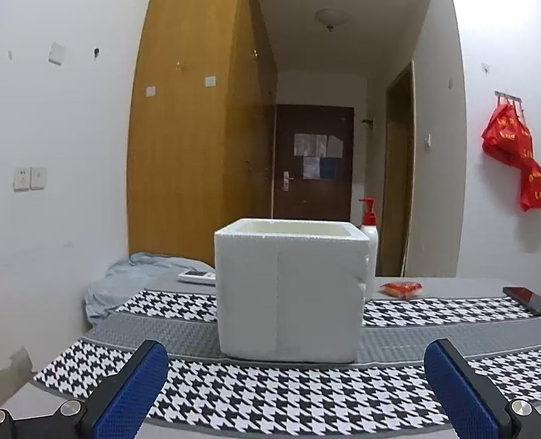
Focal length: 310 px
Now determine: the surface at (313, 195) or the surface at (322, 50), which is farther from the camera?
the surface at (313, 195)
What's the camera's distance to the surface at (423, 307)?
0.51 meters
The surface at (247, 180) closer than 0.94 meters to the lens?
no
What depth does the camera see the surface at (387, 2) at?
1.92 meters
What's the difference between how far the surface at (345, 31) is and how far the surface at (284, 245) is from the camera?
2.24 meters
